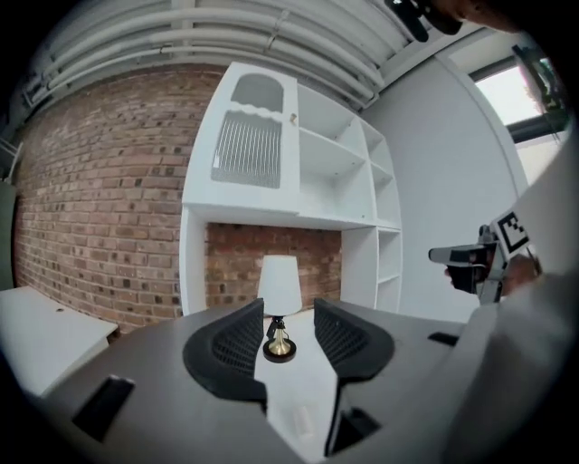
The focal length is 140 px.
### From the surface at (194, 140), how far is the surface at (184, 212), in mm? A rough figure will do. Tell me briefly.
That's roughly 565 millimetres.

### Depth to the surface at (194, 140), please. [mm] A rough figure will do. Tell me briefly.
Somewhere near 555 millimetres.

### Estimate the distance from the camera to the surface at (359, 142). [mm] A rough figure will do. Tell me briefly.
Somewhere near 602 millimetres.

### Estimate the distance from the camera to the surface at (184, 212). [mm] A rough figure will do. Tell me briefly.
Close to 276 millimetres.

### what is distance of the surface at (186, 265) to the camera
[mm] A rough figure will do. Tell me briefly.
276 millimetres, roughly.

